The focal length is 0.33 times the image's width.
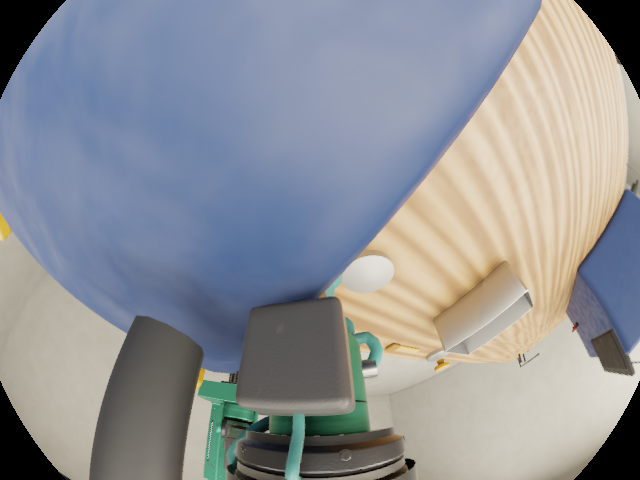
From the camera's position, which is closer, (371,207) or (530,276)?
(371,207)

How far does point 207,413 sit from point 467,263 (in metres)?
4.188

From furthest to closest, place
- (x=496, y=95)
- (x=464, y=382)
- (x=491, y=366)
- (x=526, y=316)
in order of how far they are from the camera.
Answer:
(x=464, y=382) → (x=491, y=366) → (x=526, y=316) → (x=496, y=95)

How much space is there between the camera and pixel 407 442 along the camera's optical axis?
10.719 feet

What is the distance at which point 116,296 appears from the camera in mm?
68

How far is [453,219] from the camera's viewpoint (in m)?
0.260

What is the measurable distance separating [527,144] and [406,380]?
5.250 meters

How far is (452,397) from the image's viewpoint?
10.564 ft

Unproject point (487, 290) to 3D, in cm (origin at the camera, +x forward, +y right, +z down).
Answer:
(32.6, 34.2, 10.3)

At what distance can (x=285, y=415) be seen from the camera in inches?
1.93

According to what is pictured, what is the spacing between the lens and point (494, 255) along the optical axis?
1.014 feet

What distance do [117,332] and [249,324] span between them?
4.510 m

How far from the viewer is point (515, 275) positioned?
0.919ft

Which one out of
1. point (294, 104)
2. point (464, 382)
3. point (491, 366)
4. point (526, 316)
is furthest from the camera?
point (464, 382)

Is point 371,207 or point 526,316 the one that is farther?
point 526,316

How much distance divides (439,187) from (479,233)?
131 millimetres

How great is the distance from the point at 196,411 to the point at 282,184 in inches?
165.89

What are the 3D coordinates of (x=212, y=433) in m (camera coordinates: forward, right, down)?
(0.629, -0.533, 0.960)

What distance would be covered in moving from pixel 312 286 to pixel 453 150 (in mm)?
244

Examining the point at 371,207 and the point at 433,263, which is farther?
the point at 433,263

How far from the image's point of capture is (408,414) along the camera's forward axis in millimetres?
3840

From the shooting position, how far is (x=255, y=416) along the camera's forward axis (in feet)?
2.239

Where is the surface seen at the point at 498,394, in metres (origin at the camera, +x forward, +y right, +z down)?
(2.352, 3.681, 3.186)
